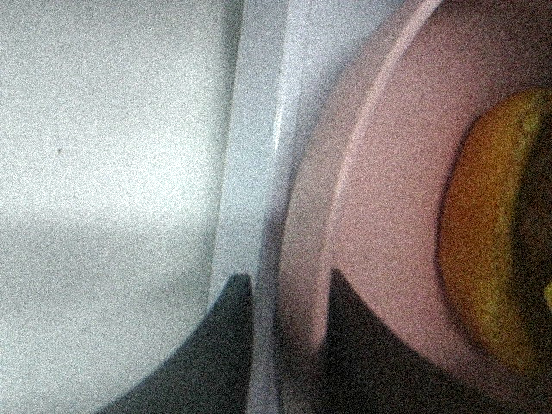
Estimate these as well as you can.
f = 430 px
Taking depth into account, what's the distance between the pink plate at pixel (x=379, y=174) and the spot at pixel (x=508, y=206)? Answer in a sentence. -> From the pink plate at pixel (x=379, y=174) to the spot at pixel (x=508, y=206) it is 3.9 cm.
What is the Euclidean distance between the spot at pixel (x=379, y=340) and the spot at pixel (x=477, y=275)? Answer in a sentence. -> The real-world distance between the spot at pixel (x=379, y=340) and the spot at pixel (x=477, y=275) is approximately 6.7 cm.
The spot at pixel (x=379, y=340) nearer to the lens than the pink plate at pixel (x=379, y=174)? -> Yes.
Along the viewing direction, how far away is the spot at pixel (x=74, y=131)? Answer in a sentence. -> The scene depth at the spot at pixel (x=74, y=131) is 13.1 cm.
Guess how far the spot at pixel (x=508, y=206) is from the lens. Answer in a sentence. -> The range from the camera to the spot at pixel (x=508, y=206) is 13.0 cm.
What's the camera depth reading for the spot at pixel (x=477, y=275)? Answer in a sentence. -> Relative to the camera, the spot at pixel (x=477, y=275) sits at a depth of 13.6 cm.
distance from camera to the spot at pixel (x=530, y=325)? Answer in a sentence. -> The spot at pixel (x=530, y=325) appears at a camera distance of 14.1 cm.
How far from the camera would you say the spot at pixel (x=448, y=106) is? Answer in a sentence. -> Judging by eye, the spot at pixel (x=448, y=106) is 14.7 cm from the camera.
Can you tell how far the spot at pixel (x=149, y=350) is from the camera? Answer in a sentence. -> In this image, the depth of the spot at pixel (x=149, y=350) is roughly 14.8 cm.
